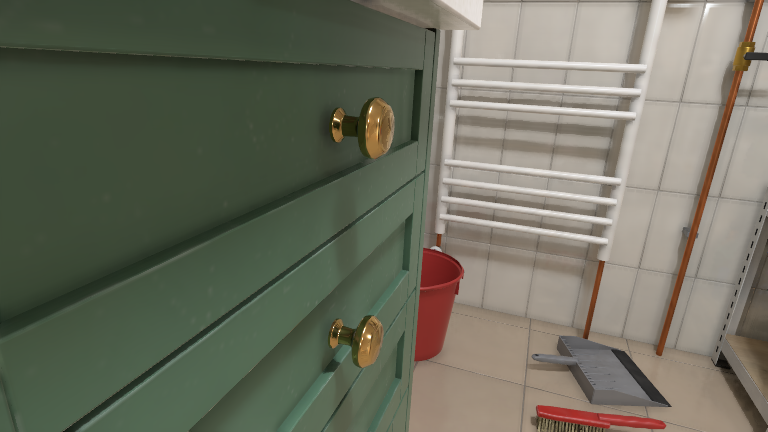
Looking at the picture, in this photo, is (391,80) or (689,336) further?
(689,336)

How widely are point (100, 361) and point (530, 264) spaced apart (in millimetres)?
1490

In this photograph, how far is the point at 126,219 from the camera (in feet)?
0.463

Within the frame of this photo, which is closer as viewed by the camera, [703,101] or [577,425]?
[577,425]

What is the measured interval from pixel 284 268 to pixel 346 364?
14.0cm

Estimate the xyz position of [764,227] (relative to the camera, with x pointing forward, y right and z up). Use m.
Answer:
(1.227, 1.056, -0.032)

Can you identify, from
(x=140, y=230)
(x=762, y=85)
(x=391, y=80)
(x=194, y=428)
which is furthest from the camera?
(x=762, y=85)

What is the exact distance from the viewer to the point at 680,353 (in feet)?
4.583

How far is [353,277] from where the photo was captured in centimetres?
34.1

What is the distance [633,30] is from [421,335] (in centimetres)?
102.9

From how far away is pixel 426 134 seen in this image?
1.497 ft

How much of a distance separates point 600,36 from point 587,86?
17.5 cm

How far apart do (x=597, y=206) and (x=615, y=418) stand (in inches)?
24.55

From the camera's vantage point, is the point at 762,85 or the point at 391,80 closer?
the point at 391,80

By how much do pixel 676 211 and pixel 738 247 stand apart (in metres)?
0.193

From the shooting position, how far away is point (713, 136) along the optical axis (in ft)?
4.000

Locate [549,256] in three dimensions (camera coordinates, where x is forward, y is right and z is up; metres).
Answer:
(1.468, 0.550, -0.135)

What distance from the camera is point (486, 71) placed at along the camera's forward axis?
4.501 ft

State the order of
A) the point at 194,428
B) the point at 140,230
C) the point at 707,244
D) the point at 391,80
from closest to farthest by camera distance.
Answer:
the point at 140,230, the point at 194,428, the point at 391,80, the point at 707,244

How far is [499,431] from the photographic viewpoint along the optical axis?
105.7 centimetres

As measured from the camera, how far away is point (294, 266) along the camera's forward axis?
0.238 meters

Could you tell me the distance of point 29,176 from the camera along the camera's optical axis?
0.112 metres

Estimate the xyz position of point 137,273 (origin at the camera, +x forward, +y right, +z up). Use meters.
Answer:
(0.140, -0.078, -0.018)
